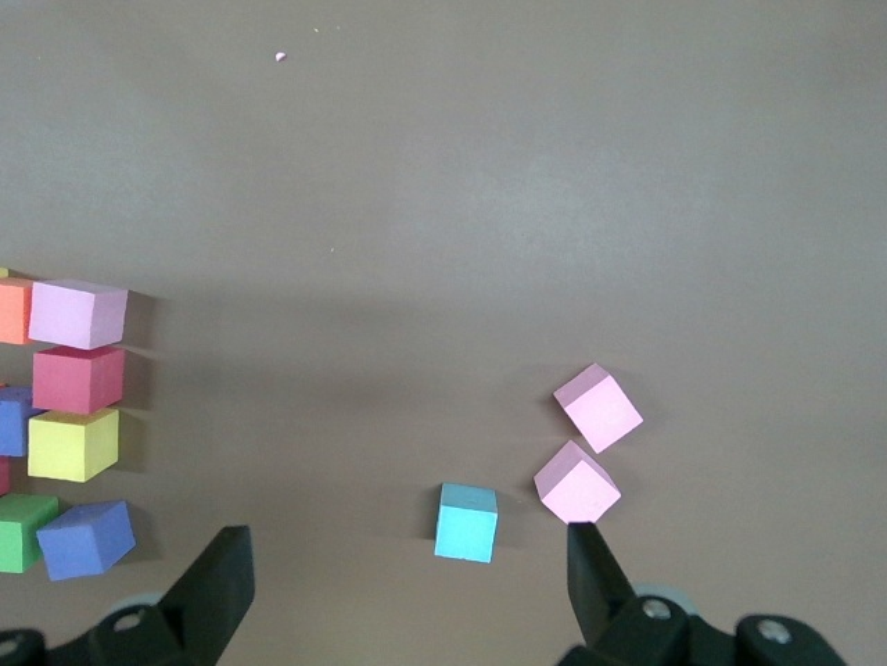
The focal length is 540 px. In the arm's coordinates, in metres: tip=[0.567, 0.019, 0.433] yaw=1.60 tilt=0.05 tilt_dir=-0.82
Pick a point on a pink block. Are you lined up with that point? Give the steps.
Pink block: pixel (592, 398)
Spot straight below the gripper: (446, 332)
Error right in the image ≈ 0.149 m
Error up in the image ≈ -0.062 m
Image right, in the arm's axes = (cos(yaw), sin(yaw)) = (cos(1.60), sin(1.60)) = (-0.029, 1.000)
Image up, in the arm's axes = (-sin(yaw), cos(yaw)) = (-1.000, -0.029)
Move = error right × image right + error up × image up = 0.149 × (-0.029, 1.000) + (-0.062) × (-1.000, -0.029) = (0.058, 0.151) m
Goal = tip + move = (0.567, 0.019) + (0.058, 0.151) = (0.625, 0.170) m
Length of the move = √(0.058² + 0.151²) = 0.162 m
Lined up (within 0.02 m)? 0.162 ≥ 0.02, so no
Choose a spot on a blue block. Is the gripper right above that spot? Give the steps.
Blue block: pixel (469, 514)
Spot straight below the gripper: (446, 332)
Error right in the image ≈ 0.023 m
Error up in the image ≈ -0.189 m
Image right, in the arm's axes = (cos(yaw), sin(yaw)) = (cos(1.60), sin(1.60)) = (-0.029, 1.000)
Image up, in the arm's axes = (-sin(yaw), cos(yaw)) = (-1.000, -0.029)
Move = error right × image right + error up × image up = 0.023 × (-0.029, 1.000) + (-0.189) × (-1.000, -0.029) = (0.188, 0.028) m
Goal = tip + move = (0.567, 0.019) + (0.188, 0.028) = (0.755, 0.047) m
Length of the move = √(0.188² + 0.028²) = 0.190 m
Lined up (within 0.02 m)? 0.190 ≥ 0.02, so no
